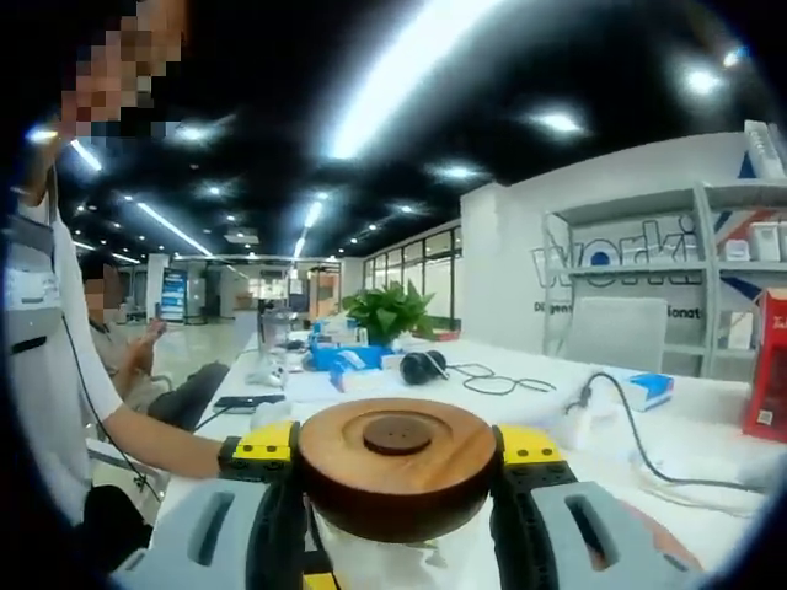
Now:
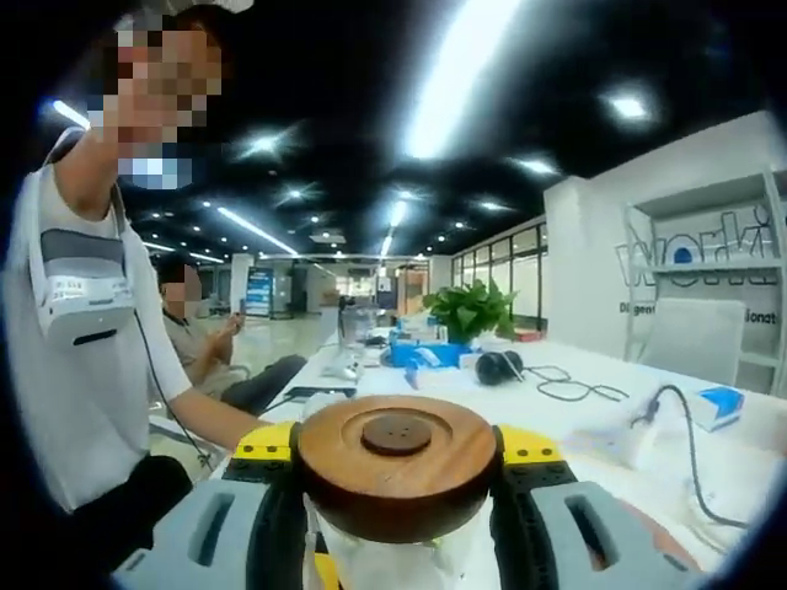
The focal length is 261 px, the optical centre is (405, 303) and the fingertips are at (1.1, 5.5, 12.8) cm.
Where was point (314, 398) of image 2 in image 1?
[263, 407]
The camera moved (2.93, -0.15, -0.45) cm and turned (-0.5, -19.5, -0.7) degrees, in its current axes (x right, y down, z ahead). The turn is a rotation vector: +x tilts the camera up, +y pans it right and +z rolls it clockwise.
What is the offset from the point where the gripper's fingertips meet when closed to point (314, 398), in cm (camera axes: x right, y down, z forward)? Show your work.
In image 1: (263, 407)
Lens distortion: too large to triangulate
Depth by eye ≈ 22.8 cm
Right of the camera ≈ -8.8 cm
Down from the camera ≈ 9.2 cm
From the fingertips = (right, down, depth) - fingertips = (-8.8, 9.2, 22.8) - (1.1, 5.5, 12.8) = (-9.9, 3.7, 10.0) cm
If I closed now, would that point be between the fingertips? no
